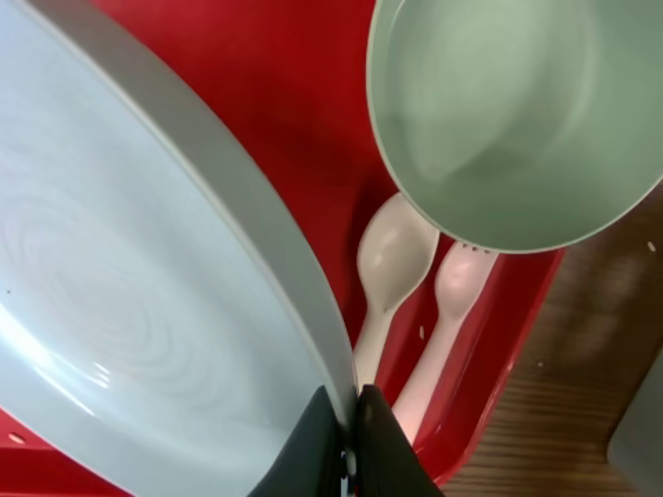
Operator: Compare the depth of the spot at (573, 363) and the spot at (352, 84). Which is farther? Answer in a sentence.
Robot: The more distant is the spot at (573, 363).
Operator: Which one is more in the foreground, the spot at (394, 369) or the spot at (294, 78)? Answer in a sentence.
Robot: The spot at (294, 78) is in front.
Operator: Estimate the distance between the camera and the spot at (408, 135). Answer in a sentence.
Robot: It's about 18.0 cm away.
